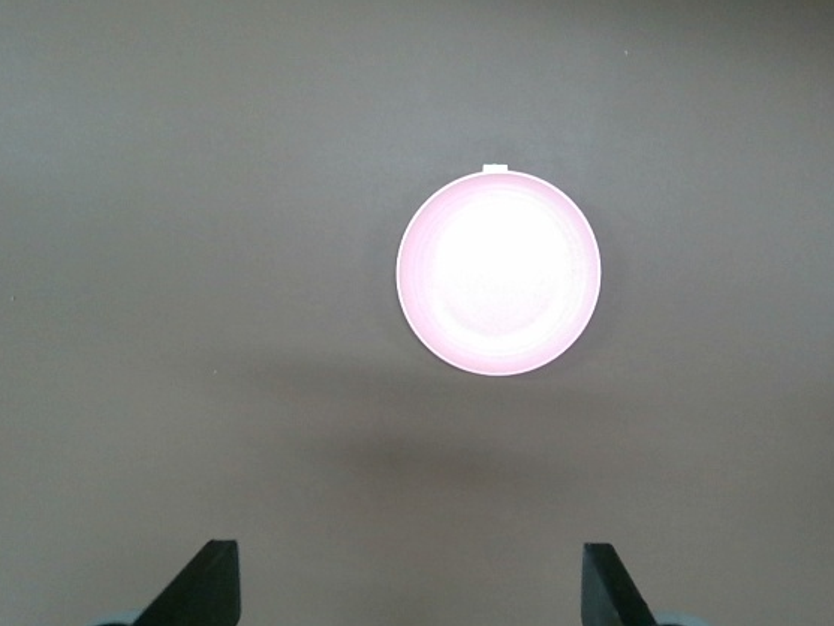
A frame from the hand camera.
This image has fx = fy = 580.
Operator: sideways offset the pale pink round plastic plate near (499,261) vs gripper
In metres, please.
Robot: 0.059 to the right
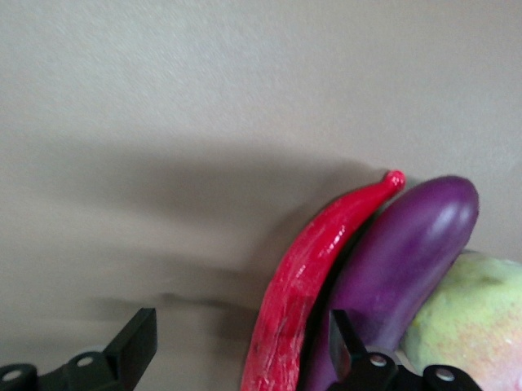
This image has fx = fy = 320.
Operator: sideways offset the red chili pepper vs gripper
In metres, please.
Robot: 0.025 to the right
